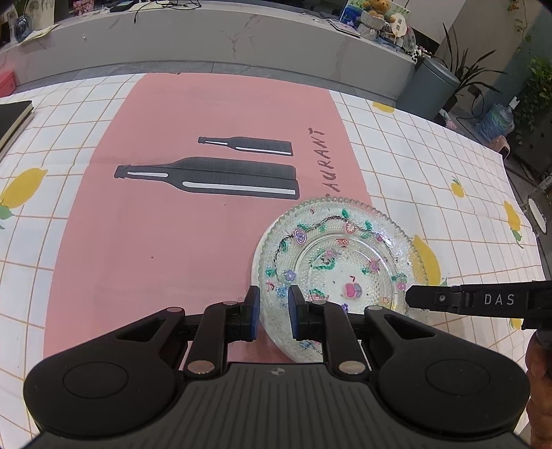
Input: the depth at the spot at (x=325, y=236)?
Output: 8.5 inches
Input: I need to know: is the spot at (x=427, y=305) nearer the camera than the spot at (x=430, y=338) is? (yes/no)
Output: No
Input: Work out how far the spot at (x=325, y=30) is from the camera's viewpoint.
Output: 39.6 inches
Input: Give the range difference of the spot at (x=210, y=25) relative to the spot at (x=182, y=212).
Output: 28.3 inches
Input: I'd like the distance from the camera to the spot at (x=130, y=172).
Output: 8.4 inches
